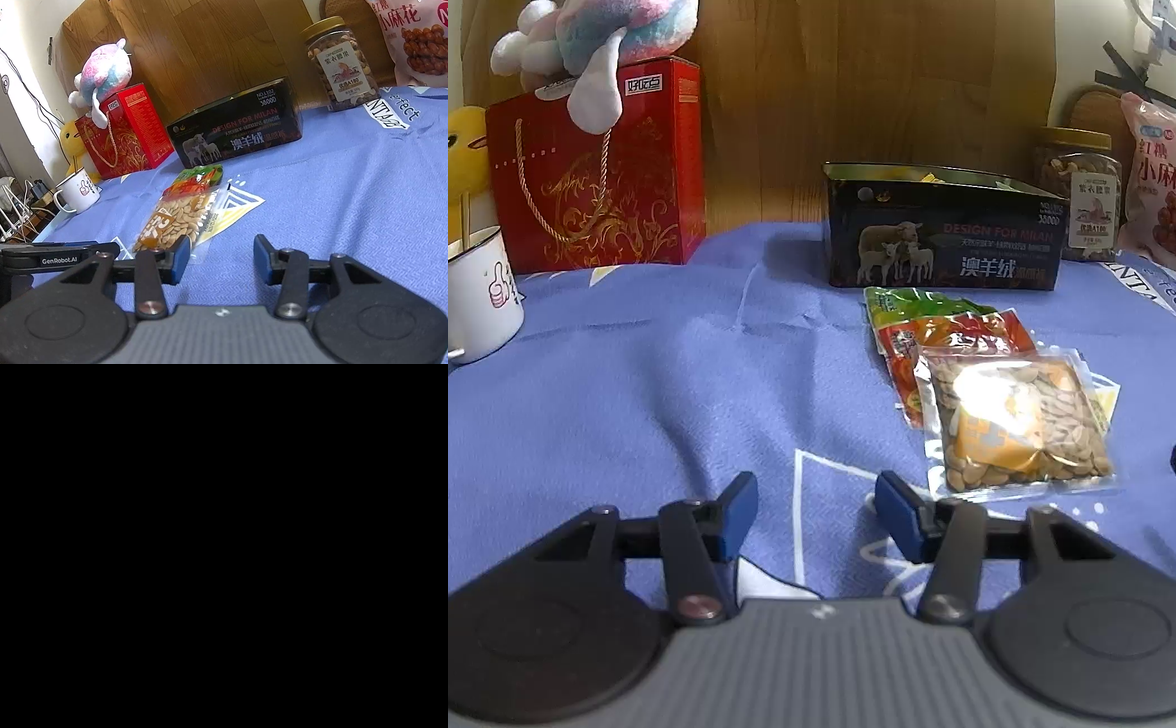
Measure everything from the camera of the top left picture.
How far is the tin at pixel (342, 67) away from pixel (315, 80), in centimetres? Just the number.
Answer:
10.4
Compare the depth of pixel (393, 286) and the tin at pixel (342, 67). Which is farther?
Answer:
tin at pixel (342, 67)
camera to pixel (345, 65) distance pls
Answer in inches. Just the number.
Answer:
11.0
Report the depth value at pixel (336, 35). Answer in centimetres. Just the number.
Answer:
26.3
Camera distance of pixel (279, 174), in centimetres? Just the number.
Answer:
21.3
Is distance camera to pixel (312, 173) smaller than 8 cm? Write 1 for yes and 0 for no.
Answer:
0
